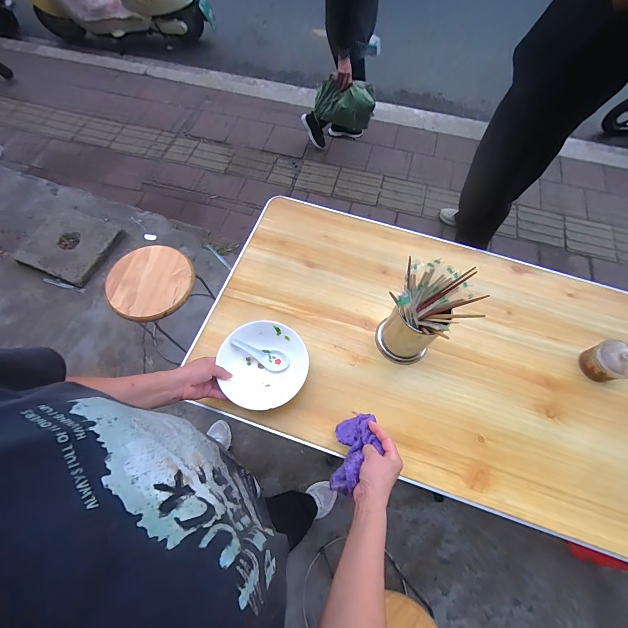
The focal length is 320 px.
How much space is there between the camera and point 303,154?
7.502 ft

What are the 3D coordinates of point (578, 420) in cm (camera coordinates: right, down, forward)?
(54.1, 21.8, 64.9)

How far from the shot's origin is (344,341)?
71.2 cm

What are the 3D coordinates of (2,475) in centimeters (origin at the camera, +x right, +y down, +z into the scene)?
(-16.9, 8.7, 17.2)

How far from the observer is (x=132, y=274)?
104.6 centimetres

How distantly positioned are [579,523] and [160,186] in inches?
97.30

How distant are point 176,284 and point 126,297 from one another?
160 millimetres

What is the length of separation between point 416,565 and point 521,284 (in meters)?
1.029

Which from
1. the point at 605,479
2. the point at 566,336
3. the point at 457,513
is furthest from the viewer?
the point at 457,513

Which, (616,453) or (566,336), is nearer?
(616,453)

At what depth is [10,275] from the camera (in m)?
1.583

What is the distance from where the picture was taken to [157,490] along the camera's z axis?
230 mm

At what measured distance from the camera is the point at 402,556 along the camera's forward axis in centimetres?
113.1

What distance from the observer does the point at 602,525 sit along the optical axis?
0.579 metres

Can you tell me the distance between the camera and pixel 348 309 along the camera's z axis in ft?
2.443

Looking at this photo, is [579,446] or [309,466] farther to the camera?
[309,466]

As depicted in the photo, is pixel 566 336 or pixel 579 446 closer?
pixel 579 446

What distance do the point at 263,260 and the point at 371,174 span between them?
1762mm

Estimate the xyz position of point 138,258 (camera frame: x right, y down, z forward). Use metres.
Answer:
(-0.596, -0.189, 1.082)

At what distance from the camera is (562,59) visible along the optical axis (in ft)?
3.693

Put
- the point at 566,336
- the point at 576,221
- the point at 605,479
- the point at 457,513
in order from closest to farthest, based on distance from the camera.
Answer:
the point at 605,479 < the point at 566,336 < the point at 457,513 < the point at 576,221

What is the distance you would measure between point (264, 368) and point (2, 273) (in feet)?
5.762

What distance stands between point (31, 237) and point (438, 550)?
7.390ft
